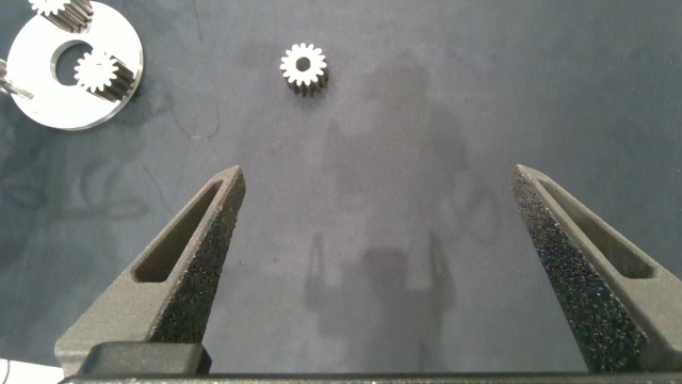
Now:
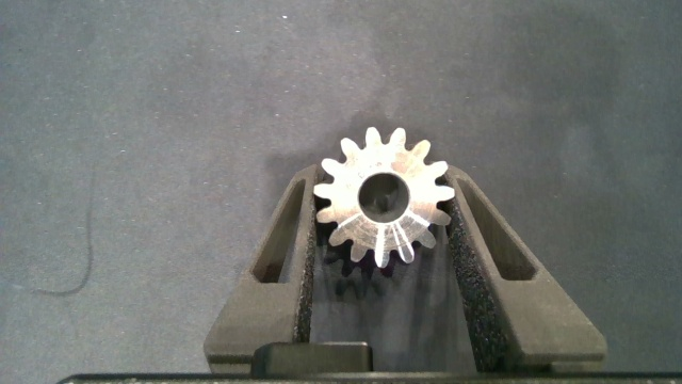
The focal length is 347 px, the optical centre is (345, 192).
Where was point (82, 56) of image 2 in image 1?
[212, 51]
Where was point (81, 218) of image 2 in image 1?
[214, 106]
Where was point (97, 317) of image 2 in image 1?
[222, 142]
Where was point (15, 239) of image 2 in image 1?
[191, 119]
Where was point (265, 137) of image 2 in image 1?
[279, 65]
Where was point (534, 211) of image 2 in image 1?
[382, 71]
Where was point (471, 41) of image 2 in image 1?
[346, 20]
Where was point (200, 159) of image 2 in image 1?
[257, 77]
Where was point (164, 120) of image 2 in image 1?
[242, 66]
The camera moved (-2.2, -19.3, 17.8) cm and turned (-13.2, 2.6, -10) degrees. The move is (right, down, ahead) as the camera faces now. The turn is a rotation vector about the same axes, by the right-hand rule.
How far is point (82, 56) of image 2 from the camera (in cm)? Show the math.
Match in image 1: (212, 51)
Lens distortion: small
Without the rotation = (212, 51) rotated by (13.2, -2.6, 10) degrees = (211, -85)
Shift in y = -85 - 56 = -141 px
Pixels from centre = -85 - 192 = -277 px
Depth = (focal length * move down - pixels from centre * move ahead) / shift = (347 * (-19.3) - (-277) * 17.8) / (-141) = (-6697.1 - (-4930.6)) / (-141) = -1766.5 / (-141) = 12.5 cm
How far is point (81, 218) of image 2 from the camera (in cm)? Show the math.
Match in image 1: (214, 106)
Lens distortion: small
Without the rotation = (214, 106) rotated by (13.2, -2.6, 10) degrees = (208, -15)
Shift in y = -15 - 218 = -233 px
Pixels from centre = -15 - 192 = -207 px
Depth = (focal length * move down - pixels from centre * move ahead) / shift = (347 * (-19.3) - (-207) * 17.8) / (-233) = (-6697.1 - (-3684.6)) / (-233) = -3012.5 / (-233) = 12.9 cm
